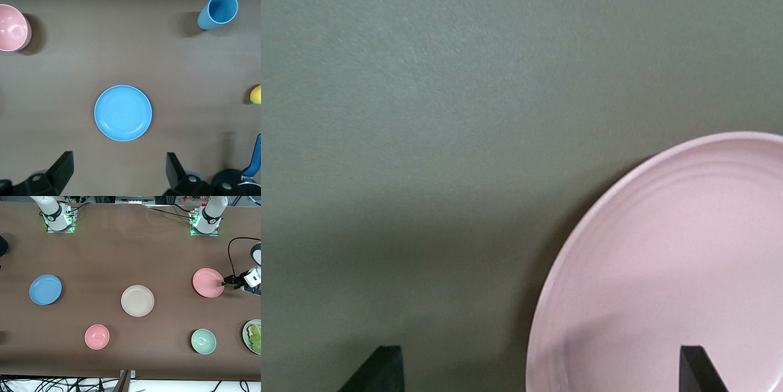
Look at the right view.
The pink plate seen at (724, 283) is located 113 millimeters from the end effector's fingertips.
